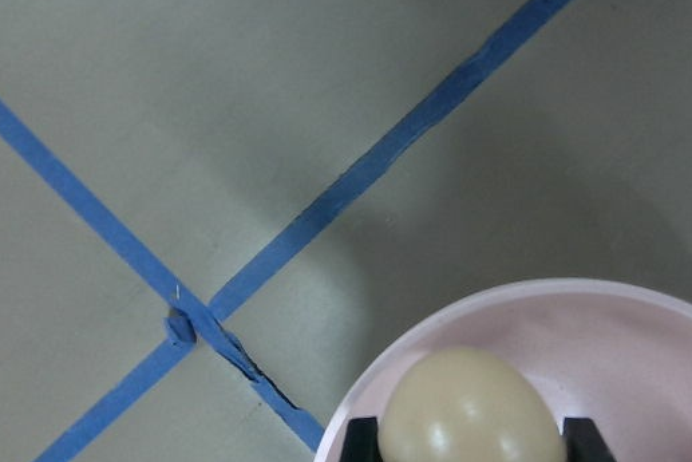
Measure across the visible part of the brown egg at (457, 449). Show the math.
Actual size ≈ 4.3 cm
Edges: (380, 449), (564, 449)
Size in pixels = 564 - 380 = 184 px
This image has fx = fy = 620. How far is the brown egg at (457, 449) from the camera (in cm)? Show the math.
Distance from the camera = focal length · actual size / size in pixels = 620 · 4.3 / 184 = 14.5 cm
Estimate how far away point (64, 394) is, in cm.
24.4
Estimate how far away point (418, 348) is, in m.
0.219
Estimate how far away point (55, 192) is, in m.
0.233
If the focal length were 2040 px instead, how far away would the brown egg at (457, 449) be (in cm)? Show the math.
Distance from the camera = focal length · actual size / size in pixels = 2040 · 4.3 / 184 = 47.7 cm
